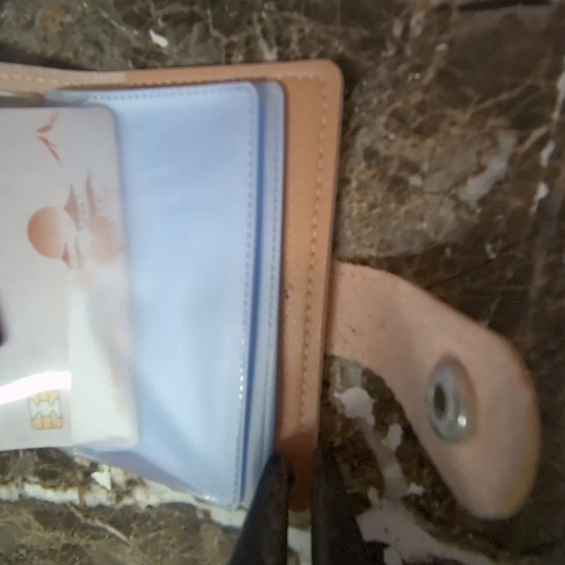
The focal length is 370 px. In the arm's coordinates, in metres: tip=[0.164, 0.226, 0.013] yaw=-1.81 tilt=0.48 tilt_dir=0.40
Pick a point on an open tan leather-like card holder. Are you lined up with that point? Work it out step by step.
Open tan leather-like card holder: at (310, 178)
Spot straight below the gripper: (297, 464)
Error right in the picture ~ 0.005 m
Error up in the picture ~ 0.069 m
Picture right, in the arm's axes = (cos(yaw), sin(yaw)) = (cos(-1.81), sin(-1.81)) = (-0.237, -0.972)
Picture up, in the arm's axes = (-sin(yaw), cos(yaw)) = (0.972, -0.237)
Move = error right * picture right + error up * picture up = 0.005 * (-0.237, -0.972) + 0.069 * (0.972, -0.237) = (0.066, -0.021) m
Target = tip + move = (0.164, 0.226) + (0.066, -0.021) = (0.230, 0.205) m
Length of the move = sqrt(0.066**2 + (-0.021)**2) = 0.069 m
Lined up (within 0.02 m)? 0.069 >= 0.02, so no
